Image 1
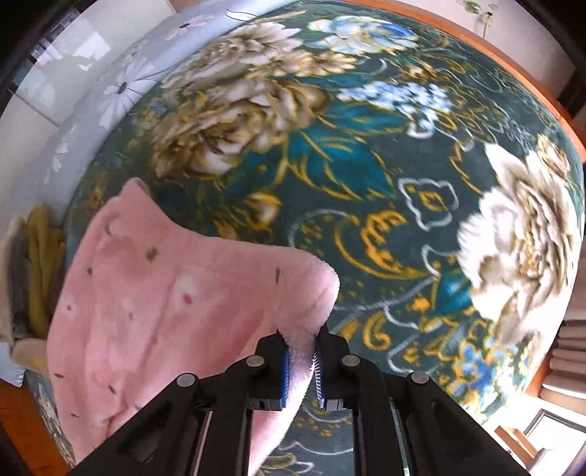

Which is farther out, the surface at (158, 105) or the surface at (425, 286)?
surface at (158, 105)
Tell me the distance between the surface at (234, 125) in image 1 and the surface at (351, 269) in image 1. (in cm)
18.5
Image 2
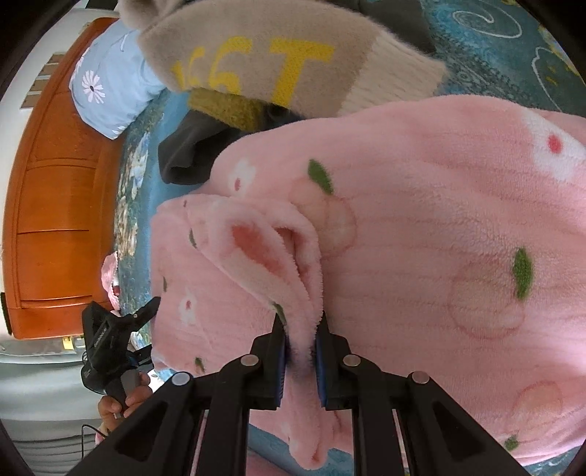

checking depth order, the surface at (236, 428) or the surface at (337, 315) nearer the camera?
surface at (236, 428)
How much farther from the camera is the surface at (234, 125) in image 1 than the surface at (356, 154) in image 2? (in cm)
10.1
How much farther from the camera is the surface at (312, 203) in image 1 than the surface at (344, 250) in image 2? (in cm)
5.7
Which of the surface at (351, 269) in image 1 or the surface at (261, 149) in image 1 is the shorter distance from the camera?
surface at (351, 269) in image 1
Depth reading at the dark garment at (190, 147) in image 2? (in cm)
19.3
